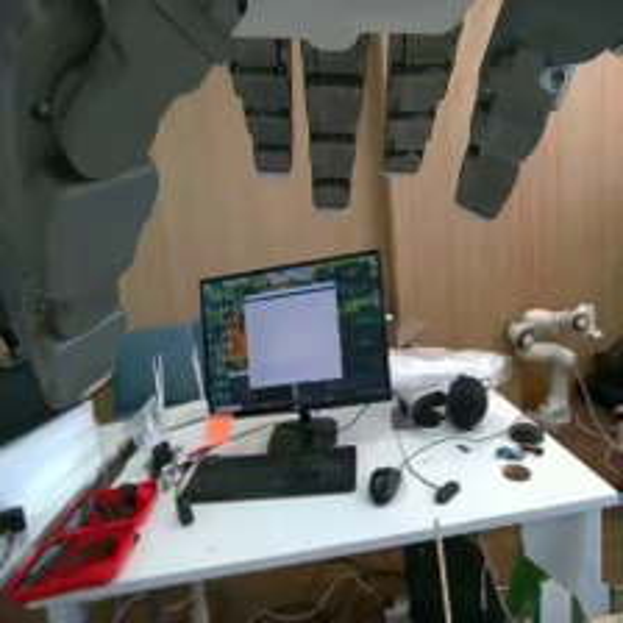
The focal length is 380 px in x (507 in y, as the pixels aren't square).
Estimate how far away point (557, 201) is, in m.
2.683
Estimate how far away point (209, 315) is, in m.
1.140
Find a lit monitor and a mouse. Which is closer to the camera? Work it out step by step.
Lit monitor: at (296, 335), depth ≈ 110.1 cm
Mouse: at (382, 485), depth ≈ 84.2 cm
Compare the depths: 84.2 < 110.1
Closer to the camera: mouse
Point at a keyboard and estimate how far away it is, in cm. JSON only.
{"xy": [273, 476], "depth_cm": 95.8}
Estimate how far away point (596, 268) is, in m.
2.741
